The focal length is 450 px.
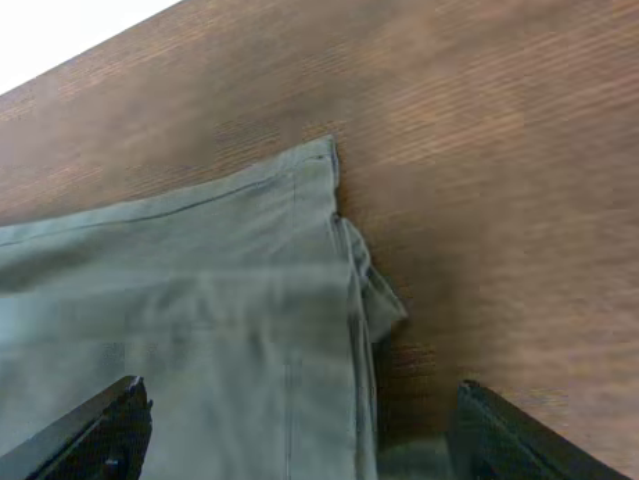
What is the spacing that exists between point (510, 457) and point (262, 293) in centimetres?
11.7

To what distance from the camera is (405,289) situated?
0.159 m

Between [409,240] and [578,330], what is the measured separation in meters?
0.058

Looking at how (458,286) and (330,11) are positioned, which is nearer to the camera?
(458,286)

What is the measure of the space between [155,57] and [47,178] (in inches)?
3.79

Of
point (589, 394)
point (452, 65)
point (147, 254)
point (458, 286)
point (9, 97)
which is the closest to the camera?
point (589, 394)

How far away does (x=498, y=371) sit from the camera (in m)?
0.141

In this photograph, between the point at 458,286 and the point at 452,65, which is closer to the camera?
the point at 458,286

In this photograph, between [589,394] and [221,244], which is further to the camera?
[221,244]

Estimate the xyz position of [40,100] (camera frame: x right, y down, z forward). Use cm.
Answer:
(-18.6, -9.3, 28.8)

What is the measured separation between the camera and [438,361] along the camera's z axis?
0.485 ft

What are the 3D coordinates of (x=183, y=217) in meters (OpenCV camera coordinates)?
(-0.064, -0.011, 0.208)

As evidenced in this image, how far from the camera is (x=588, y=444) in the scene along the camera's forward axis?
127 millimetres

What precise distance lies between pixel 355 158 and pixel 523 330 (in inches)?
3.46

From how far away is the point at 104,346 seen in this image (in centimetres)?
20.4

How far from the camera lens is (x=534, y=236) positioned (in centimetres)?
14.9

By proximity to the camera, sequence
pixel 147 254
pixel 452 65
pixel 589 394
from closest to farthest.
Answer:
pixel 589 394 < pixel 452 65 < pixel 147 254

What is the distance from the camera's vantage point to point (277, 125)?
20.3 cm

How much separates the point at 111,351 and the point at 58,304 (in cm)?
4.5

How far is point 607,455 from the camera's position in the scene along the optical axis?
12.5 cm

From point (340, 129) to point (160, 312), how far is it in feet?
0.364

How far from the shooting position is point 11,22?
0.262m

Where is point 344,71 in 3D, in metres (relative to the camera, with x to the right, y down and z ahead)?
(0.011, -0.074, 0.198)
